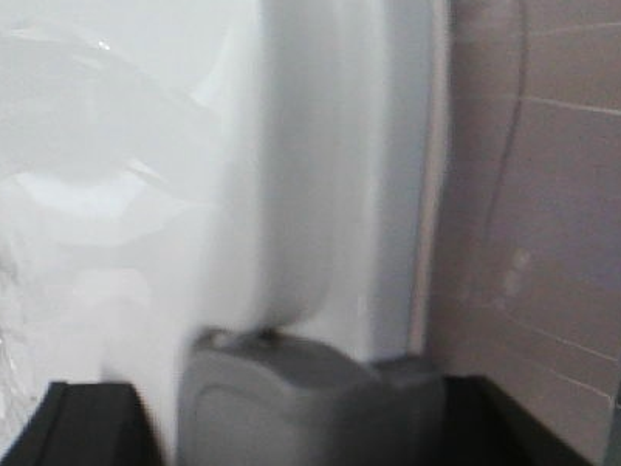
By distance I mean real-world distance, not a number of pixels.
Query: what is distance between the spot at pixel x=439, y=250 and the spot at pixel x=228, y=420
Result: Close to 34mm.
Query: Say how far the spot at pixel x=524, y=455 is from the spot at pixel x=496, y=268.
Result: My estimate is 30mm.
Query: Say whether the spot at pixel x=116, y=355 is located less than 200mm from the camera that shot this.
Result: yes
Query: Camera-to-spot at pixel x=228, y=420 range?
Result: Somewhere near 94mm.
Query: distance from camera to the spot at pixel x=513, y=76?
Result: Roughly 102mm.
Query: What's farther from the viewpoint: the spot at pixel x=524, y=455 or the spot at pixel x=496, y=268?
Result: That's the spot at pixel x=496, y=268.
